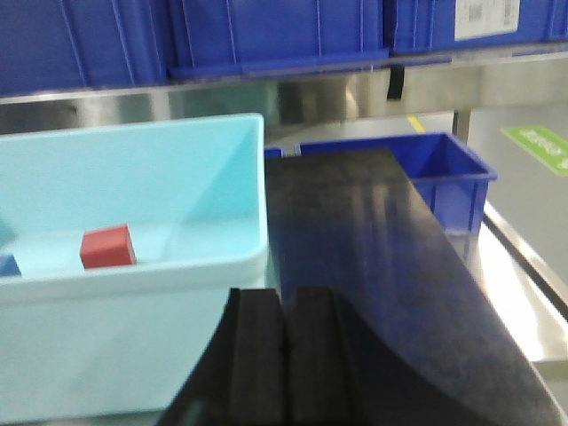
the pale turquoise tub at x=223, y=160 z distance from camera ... 421 mm
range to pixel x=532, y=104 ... 555 mm
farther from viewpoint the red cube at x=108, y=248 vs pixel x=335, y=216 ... pixel x=335, y=216
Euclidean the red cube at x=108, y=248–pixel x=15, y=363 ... 108 mm
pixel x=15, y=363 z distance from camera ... 223 mm
